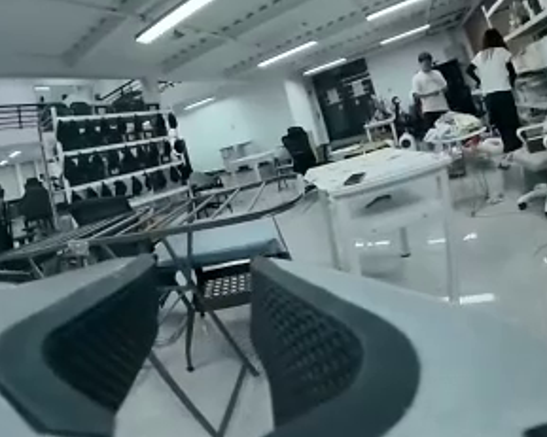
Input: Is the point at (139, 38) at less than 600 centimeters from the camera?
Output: Yes.
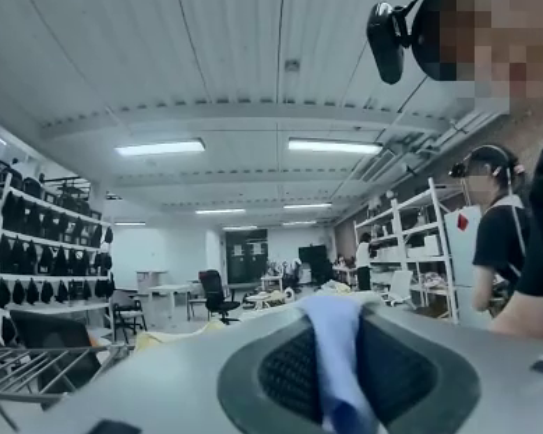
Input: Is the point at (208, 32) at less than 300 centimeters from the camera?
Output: Yes.
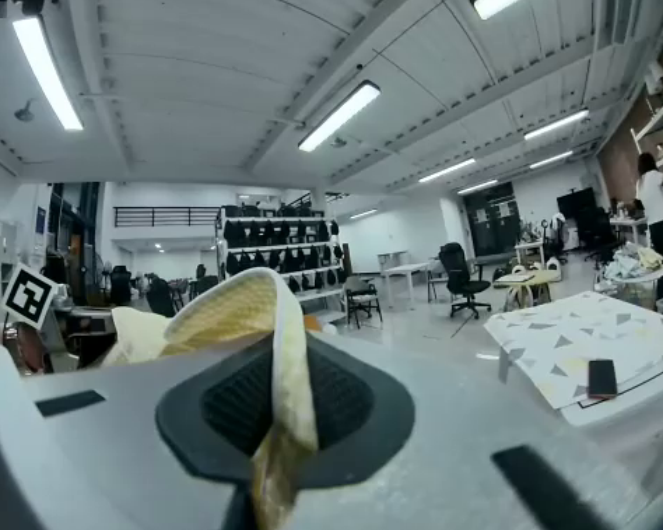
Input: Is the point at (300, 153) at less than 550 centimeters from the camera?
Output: Yes.
